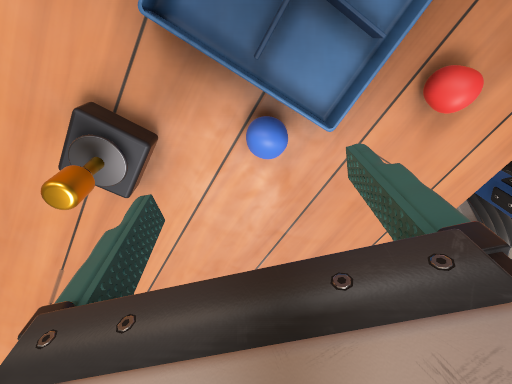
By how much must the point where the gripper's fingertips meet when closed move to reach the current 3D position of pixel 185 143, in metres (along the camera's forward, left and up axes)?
(0.087, 0.060, 0.040)

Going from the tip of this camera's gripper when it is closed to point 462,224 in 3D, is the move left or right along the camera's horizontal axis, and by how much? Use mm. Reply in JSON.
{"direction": "right", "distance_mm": 63}

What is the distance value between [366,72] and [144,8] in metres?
0.160

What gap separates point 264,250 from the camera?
0.309 m

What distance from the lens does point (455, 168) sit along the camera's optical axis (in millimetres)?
263

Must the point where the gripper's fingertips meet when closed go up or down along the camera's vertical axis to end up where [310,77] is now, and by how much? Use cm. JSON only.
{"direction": "up", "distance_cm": 8.8}

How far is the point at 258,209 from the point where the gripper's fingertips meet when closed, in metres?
0.129

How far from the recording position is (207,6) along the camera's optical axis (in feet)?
0.608

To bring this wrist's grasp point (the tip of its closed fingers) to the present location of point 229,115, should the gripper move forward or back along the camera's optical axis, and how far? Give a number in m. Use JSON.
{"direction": "forward", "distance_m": 0.076}

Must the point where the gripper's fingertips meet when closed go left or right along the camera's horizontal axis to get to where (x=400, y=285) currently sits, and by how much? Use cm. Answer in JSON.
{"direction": "right", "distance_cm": 3.3}

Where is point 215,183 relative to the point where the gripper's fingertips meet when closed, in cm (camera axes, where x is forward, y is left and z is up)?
(10.9, 3.6, 0.5)

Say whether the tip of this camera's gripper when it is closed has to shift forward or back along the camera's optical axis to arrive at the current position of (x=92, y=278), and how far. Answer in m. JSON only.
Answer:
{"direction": "back", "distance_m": 0.053}

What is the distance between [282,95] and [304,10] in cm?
5.9

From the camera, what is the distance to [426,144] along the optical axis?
9.80 inches

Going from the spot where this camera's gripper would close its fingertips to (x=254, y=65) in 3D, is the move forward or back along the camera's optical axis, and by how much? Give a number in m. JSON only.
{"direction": "forward", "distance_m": 0.053}

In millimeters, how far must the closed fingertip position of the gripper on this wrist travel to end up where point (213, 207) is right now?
131

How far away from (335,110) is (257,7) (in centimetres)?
9.6

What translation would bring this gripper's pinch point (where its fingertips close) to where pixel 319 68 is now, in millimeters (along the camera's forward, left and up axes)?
(56, -54, 93)

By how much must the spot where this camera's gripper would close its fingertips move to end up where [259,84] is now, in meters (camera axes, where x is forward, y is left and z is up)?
(0.040, -0.006, 0.074)

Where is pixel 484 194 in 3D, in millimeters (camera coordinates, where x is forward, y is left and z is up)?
(434, -373, -4)
